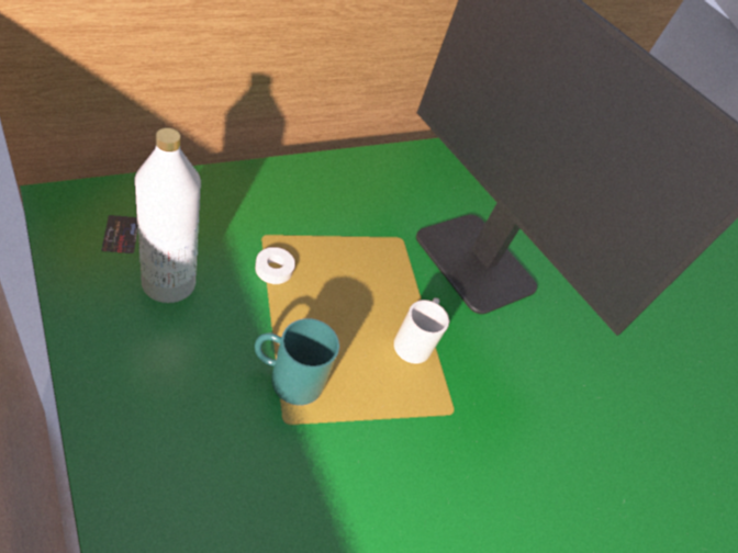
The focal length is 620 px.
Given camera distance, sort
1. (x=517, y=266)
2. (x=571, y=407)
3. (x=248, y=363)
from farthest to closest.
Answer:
(x=517, y=266), (x=571, y=407), (x=248, y=363)

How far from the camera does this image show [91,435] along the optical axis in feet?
2.731

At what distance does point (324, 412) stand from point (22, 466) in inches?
21.18

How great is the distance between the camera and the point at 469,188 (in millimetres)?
1376

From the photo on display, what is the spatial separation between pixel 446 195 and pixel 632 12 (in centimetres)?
72.5

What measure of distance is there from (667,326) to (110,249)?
1.064m

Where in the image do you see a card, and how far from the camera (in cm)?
[120, 234], 105.8 cm

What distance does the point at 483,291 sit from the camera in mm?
1175

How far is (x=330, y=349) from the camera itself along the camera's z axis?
927 mm

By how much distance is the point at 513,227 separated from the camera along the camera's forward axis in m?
1.128

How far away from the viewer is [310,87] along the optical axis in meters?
1.318

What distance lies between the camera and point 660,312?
4.177 feet

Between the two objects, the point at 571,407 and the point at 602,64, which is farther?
the point at 571,407

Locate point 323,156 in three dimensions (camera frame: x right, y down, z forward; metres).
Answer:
(-0.099, -0.259, 1.324)

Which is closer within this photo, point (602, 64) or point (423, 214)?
point (602, 64)

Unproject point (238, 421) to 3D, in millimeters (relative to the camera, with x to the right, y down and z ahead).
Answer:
(-192, 215, 899)

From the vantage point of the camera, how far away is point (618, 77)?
867mm

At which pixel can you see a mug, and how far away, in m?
(306, 350), 0.968 m

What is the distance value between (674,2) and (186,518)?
1.654 m

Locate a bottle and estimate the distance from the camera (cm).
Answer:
[168, 219], 85.0 cm
